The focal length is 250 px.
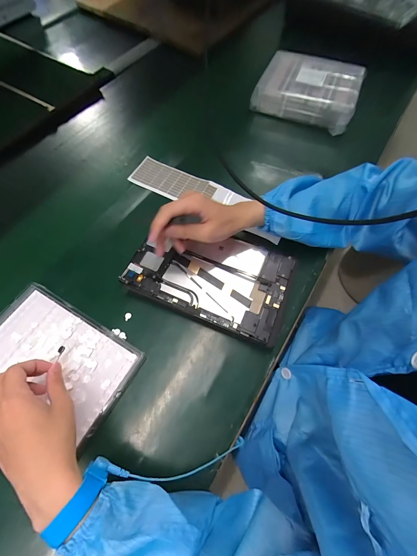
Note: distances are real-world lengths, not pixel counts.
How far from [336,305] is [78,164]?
117.3cm

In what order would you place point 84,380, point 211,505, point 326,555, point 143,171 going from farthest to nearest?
1. point 143,171
2. point 84,380
3. point 211,505
4. point 326,555

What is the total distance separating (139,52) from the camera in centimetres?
70.8

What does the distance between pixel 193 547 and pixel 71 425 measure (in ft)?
0.518

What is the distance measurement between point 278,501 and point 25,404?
1.427ft

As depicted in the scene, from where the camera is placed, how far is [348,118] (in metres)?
0.525

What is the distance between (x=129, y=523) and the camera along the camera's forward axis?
22.3 cm

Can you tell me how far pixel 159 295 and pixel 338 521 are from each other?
31.5cm

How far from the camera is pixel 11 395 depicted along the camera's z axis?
249 millimetres

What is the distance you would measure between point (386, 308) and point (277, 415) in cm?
26.3

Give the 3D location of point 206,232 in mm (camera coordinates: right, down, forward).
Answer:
(-2, -62, 340)

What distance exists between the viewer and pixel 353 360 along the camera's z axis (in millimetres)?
325

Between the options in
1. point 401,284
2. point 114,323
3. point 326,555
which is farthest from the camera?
point 114,323

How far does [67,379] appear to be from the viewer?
332mm

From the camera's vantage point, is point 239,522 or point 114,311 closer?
point 239,522

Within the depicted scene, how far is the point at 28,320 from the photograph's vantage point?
36.4 cm

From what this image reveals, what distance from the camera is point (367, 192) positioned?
36.3 cm

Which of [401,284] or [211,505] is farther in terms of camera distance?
[401,284]

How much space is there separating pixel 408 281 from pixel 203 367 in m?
0.276

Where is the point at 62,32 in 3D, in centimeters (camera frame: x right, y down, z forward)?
(-45.0, -75.9, 76.5)

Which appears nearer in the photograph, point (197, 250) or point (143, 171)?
point (197, 250)

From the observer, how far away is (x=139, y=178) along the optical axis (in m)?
0.506

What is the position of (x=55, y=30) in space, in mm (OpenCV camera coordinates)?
(-472, -760, 762)
